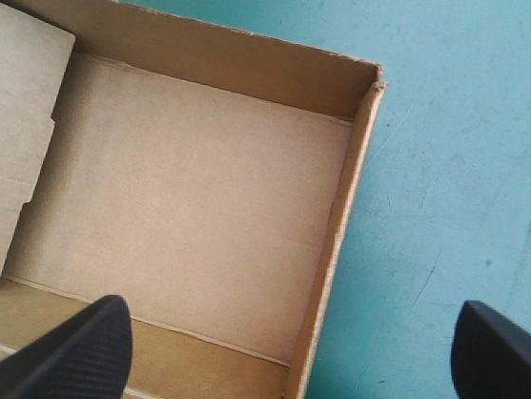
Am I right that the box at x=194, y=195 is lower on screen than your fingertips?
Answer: no
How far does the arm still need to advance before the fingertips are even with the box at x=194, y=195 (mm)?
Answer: 219 mm
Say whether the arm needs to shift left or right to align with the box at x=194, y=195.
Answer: left
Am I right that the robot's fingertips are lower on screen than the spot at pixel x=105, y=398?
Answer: no
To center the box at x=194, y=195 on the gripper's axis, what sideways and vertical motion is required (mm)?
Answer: 69 mm to the left and 39 mm down
